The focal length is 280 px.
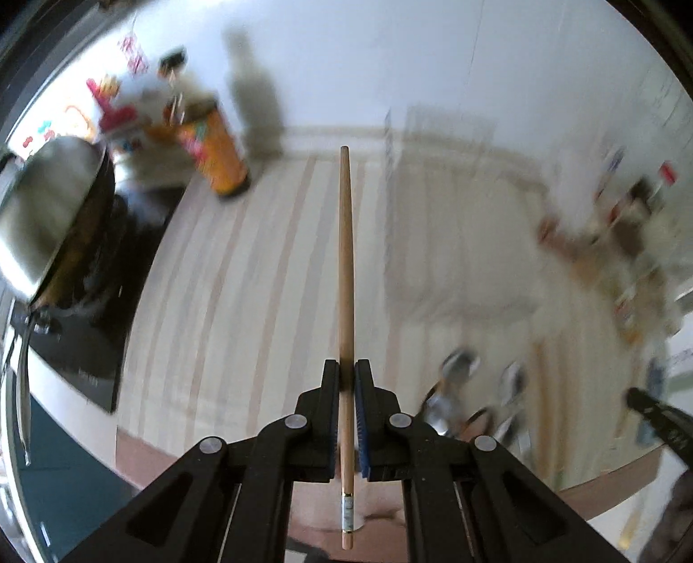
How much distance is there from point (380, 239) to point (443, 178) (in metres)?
0.14

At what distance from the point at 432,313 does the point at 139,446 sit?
1.285 ft

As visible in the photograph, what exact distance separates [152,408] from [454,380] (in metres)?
0.35

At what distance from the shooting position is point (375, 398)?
92 mm

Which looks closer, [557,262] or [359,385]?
[359,385]

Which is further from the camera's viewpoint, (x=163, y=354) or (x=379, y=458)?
(x=163, y=354)

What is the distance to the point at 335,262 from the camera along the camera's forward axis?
12.11 inches

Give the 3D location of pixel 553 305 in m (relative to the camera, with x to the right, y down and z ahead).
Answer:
(0.264, 0.026, 0.274)

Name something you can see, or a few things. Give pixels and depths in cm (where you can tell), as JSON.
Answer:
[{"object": "striped tablecloth", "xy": [252, 305], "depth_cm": 29.1}, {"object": "black stove", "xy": [96, 341]}, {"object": "wooden chopstick", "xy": [345, 260]}, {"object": "white wire rack", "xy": [436, 207]}, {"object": "orange bottle", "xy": [217, 153], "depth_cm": 28.7}, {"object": "steel pot", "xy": [46, 216]}]

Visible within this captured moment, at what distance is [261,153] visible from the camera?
39.4cm

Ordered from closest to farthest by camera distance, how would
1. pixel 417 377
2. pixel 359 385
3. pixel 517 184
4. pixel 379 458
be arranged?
1. pixel 379 458
2. pixel 359 385
3. pixel 417 377
4. pixel 517 184

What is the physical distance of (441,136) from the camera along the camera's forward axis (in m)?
0.33

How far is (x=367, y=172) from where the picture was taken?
1.190 ft

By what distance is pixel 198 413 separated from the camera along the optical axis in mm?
242

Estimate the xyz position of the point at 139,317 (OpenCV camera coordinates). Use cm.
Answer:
(-28.0, 4.5, 28.9)

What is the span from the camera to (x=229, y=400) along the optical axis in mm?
249

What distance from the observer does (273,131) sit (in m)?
0.36

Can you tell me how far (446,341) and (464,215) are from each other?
16.7 centimetres
